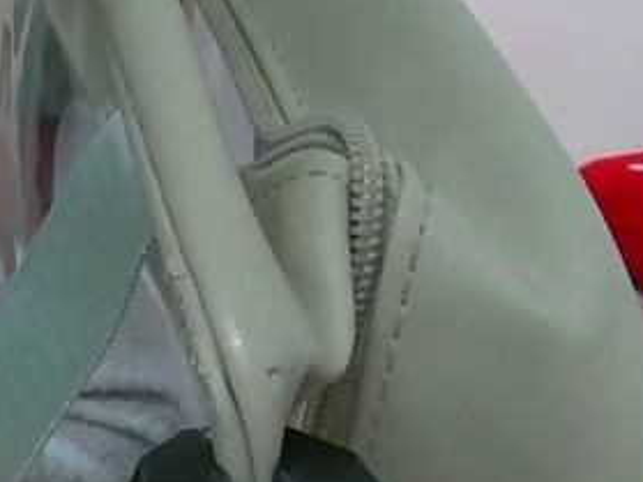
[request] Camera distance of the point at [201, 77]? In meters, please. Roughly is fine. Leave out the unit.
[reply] 0.11
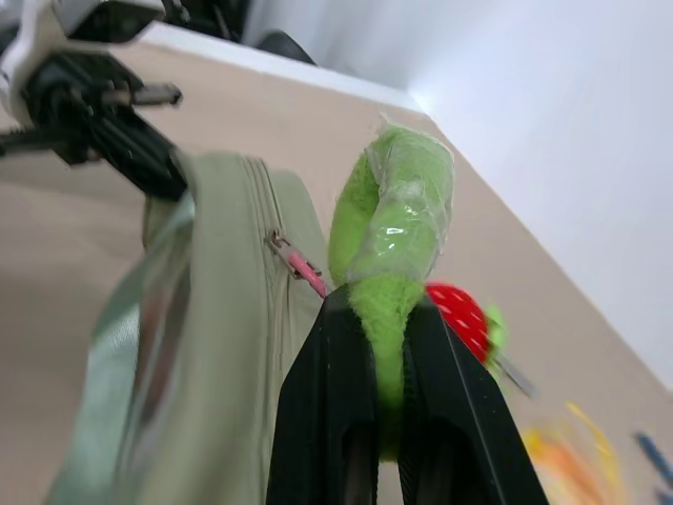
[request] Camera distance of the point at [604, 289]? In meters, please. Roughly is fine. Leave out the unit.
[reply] 0.56
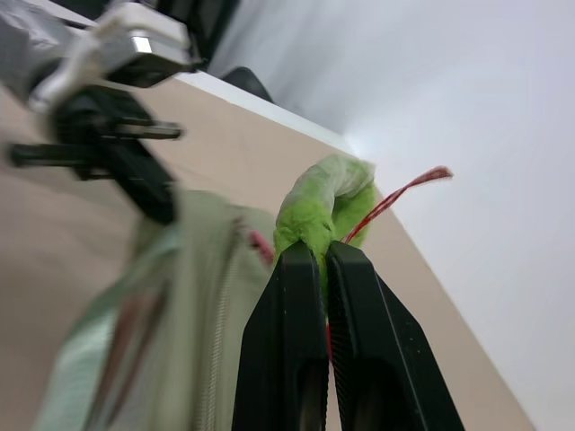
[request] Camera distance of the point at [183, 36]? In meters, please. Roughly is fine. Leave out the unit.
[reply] 0.21
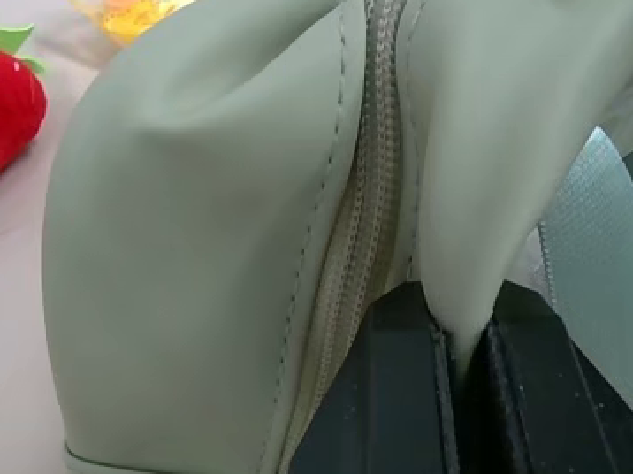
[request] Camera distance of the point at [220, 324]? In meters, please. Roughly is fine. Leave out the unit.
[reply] 0.11
